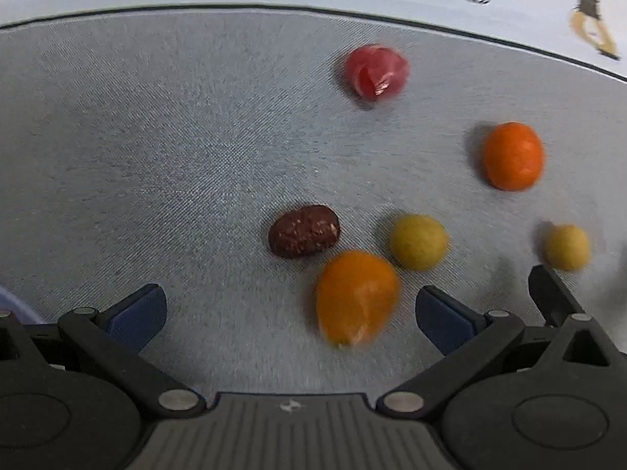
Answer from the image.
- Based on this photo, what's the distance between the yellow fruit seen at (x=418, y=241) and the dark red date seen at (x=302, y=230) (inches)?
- 2.0 inches
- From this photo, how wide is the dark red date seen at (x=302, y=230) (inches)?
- 0.9 inches
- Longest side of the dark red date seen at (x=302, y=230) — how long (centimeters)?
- 3.2 centimeters
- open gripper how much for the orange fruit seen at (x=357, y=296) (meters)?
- 0.035 meters
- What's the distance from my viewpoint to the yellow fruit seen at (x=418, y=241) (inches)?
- 6.4 inches
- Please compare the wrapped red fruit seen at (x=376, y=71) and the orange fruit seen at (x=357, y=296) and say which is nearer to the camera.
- the orange fruit
